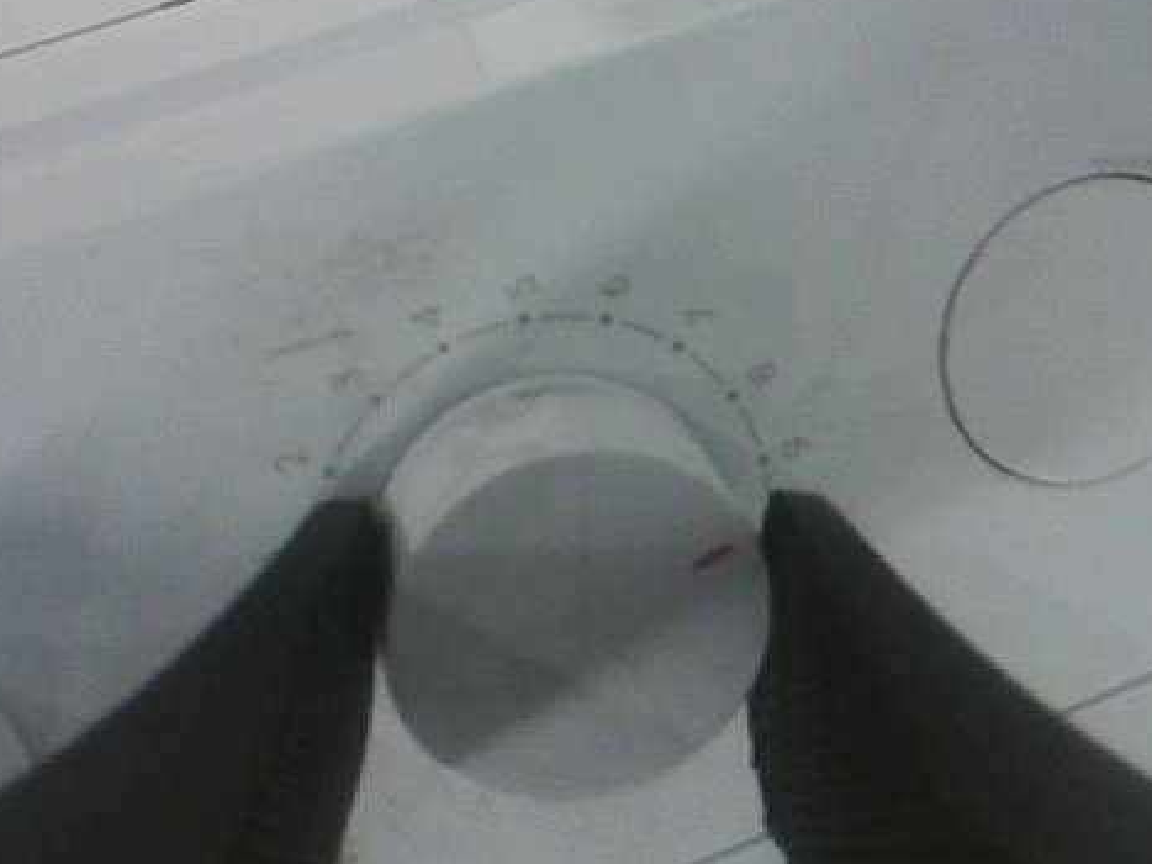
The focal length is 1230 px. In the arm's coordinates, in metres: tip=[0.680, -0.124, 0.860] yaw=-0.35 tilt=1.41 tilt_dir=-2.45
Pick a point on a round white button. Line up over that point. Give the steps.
Round white button: pixel (1086, 334)
Where the gripper would land: (556, 591)
Offset right in the image ≈ -0.008 m (measured in the arm's xy plane; from this camera angle, the point appears right of the landing spot)
Offset up in the image ≈ -0.008 m (measured in the arm's xy plane; from this camera angle, the point appears above the landing spot)
Image right, in the arm's axes = (cos(yaw), sin(yaw)) = (cos(-0.35), sin(-0.35)) = (0.939, -0.343)
Image up, in the arm's axes = (-sin(yaw), cos(yaw)) = (0.343, 0.939)
Move = offset right * image right + offset up * image up = -0.008 * (0.939, -0.343) + (-0.008) * (0.343, 0.939) = (-0.010, -0.005) m
Goal = tip + move = (0.680, -0.124) + (-0.010, -0.005) = (0.670, -0.129) m
Distance to move = sqrt((-0.010)^2 + (-0.005)^2) = 0.011 m
Lined up before moving (within 0.02 m)? 0.011 < 0.02, so yes
